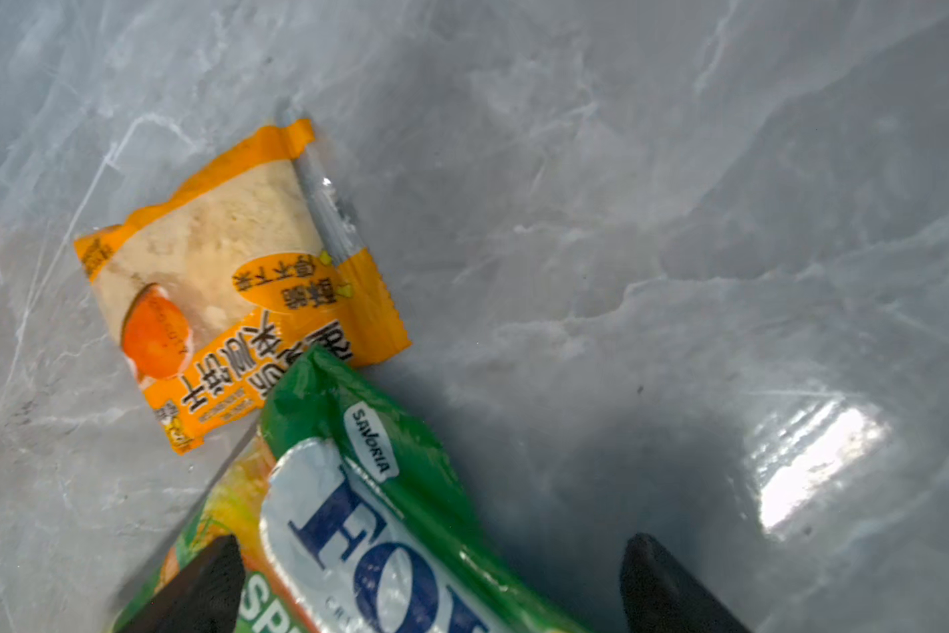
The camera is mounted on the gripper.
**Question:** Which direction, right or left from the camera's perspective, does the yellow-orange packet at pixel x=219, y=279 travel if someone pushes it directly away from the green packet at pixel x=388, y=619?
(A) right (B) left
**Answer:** (B) left

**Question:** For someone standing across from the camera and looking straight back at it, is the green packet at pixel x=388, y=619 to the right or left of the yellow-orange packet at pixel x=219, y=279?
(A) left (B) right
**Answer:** (A) left

